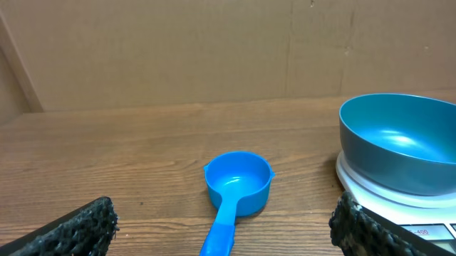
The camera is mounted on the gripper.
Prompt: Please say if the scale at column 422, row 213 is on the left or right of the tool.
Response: right

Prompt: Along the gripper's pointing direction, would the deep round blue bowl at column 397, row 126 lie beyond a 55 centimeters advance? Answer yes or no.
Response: no

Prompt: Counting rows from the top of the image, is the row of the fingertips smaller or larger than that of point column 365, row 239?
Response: smaller

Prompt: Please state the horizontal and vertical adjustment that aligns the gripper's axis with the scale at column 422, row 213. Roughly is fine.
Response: right: 22 centimeters, then down: 13 centimeters

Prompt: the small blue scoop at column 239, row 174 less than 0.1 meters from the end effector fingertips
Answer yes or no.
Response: no

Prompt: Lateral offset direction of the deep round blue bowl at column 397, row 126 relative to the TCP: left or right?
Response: right

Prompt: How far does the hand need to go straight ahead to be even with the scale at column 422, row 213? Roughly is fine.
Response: 12 centimeters

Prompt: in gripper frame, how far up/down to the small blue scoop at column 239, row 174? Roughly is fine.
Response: down: 14 centimeters

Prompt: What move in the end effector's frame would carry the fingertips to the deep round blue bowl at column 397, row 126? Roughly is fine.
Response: right: 26 centimeters, then down: 8 centimeters, then forward: 24 centimeters

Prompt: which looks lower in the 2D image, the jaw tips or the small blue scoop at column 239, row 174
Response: the jaw tips

